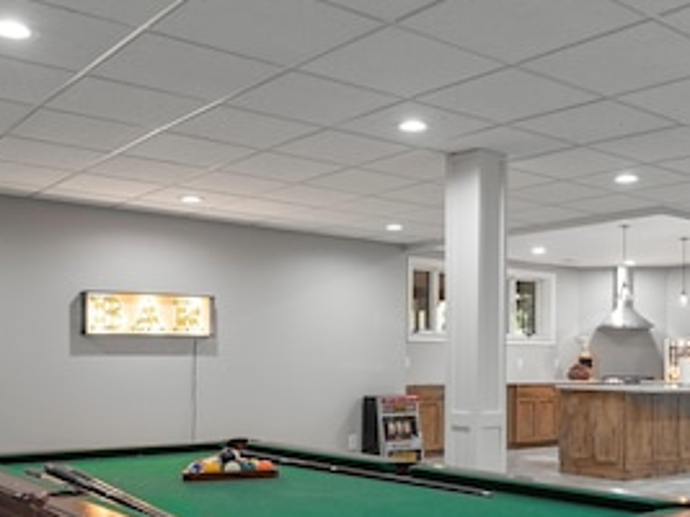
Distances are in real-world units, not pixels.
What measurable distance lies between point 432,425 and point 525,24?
6552mm

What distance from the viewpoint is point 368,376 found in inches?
316

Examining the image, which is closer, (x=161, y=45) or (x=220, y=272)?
(x=161, y=45)

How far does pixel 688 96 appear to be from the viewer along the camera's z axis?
3.69 meters

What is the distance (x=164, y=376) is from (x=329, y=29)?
14.4 ft

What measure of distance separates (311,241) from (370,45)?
4680 millimetres

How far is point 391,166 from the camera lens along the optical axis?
508 cm

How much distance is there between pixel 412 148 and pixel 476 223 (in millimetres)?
539

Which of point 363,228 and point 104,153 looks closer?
point 104,153

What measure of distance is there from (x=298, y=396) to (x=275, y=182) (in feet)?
8.71

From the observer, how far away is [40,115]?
13.7ft

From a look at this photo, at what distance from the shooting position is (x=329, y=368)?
25.6 feet

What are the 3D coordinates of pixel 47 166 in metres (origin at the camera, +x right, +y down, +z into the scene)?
(-1.78, -0.53, 5.27)

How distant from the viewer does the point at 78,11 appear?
295 cm

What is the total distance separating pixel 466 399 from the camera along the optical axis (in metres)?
4.69

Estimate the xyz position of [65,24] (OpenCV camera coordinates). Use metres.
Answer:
(-0.95, -0.79, 3.06)

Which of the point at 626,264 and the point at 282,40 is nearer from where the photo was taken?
the point at 282,40

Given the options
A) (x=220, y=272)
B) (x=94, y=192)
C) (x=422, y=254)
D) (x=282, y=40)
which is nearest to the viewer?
(x=282, y=40)

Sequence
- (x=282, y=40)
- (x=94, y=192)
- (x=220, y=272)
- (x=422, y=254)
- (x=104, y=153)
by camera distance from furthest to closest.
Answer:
1. (x=422, y=254)
2. (x=220, y=272)
3. (x=94, y=192)
4. (x=104, y=153)
5. (x=282, y=40)

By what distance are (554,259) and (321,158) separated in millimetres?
6627

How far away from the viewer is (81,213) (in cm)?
659

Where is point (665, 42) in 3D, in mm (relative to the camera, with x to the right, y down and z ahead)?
(1149, -757, 3090)

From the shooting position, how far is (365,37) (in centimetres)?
311
